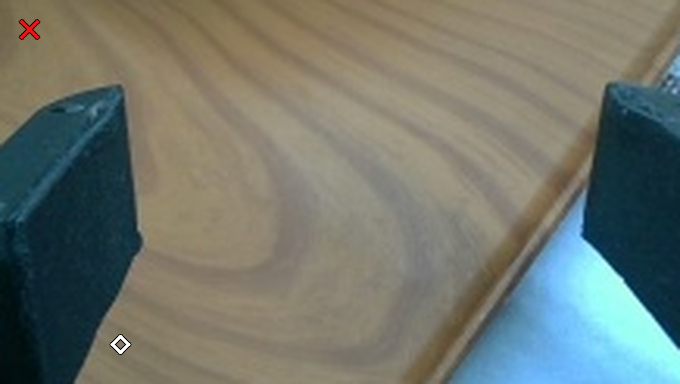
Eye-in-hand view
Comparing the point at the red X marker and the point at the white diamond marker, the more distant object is the point at the red X marker.
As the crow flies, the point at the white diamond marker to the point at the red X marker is 114 millimeters.
